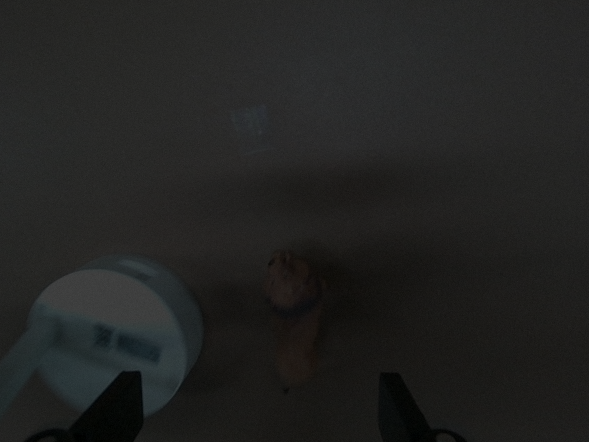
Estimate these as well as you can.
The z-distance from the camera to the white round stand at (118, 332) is 28 cm.
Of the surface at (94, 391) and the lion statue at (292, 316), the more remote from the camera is the surface at (94, 391).
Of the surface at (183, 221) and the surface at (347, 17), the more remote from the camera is the surface at (183, 221).
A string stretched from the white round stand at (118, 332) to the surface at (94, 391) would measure 5 cm.
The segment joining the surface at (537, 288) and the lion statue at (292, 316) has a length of 17 cm.
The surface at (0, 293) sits 31 cm from the camera.
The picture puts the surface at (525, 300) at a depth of 27 cm.
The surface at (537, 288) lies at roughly 27 cm from the camera.
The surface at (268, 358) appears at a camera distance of 30 cm.
